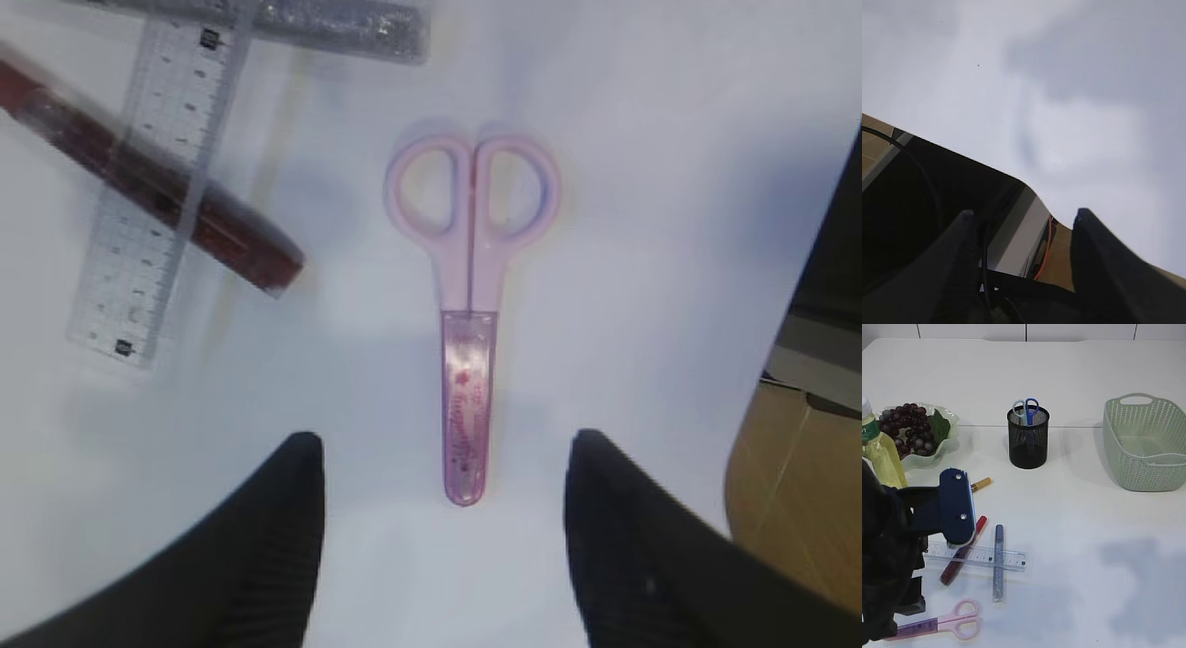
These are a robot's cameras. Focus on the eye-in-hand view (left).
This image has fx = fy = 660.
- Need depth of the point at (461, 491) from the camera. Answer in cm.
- 22.8 cm
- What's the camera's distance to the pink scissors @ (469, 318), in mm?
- 211 mm
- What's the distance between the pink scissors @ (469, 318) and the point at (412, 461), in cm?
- 5.8 cm
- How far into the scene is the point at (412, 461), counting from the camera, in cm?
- 23.2 cm
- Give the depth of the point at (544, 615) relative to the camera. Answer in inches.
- 9.4 in
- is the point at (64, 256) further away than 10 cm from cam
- Yes
